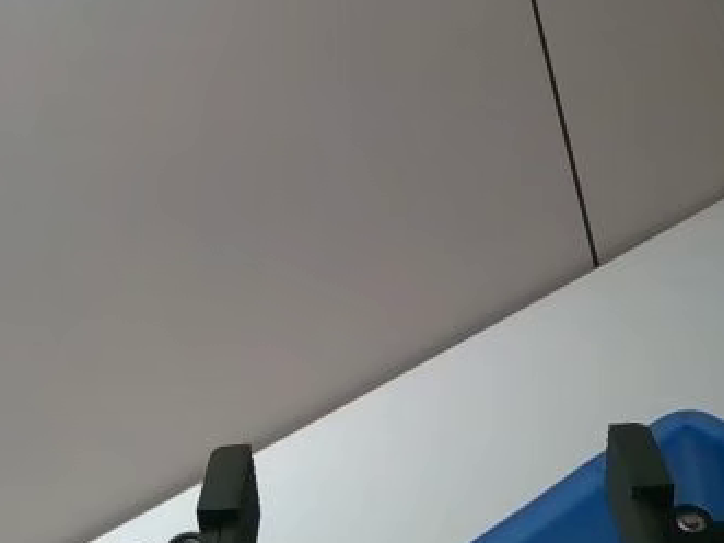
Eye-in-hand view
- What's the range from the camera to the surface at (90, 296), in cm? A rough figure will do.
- Roughly 51 centimetres from the viewpoint.
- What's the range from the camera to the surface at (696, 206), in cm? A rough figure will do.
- Roughly 69 centimetres from the viewpoint.
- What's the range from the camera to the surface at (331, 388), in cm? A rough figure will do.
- Roughly 60 centimetres from the viewpoint.
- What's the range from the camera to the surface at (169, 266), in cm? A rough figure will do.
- Roughly 53 centimetres from the viewpoint.
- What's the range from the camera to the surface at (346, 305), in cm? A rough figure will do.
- Roughly 58 centimetres from the viewpoint.
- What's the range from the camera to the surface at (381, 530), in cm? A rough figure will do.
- Roughly 48 centimetres from the viewpoint.
